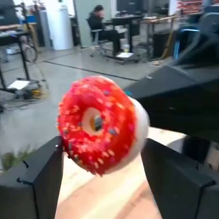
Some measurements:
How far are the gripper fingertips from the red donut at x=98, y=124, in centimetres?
Roughly 2.0 centimetres
